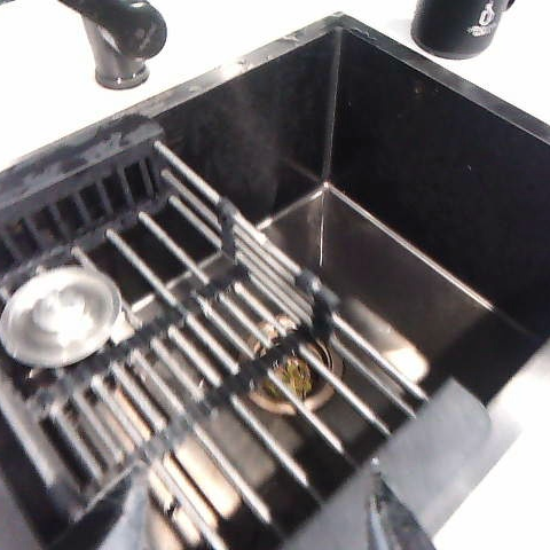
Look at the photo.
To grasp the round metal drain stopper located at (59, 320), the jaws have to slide left.
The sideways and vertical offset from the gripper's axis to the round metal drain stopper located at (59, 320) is 174 mm to the left and 133 mm down.
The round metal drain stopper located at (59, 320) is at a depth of 381 mm.
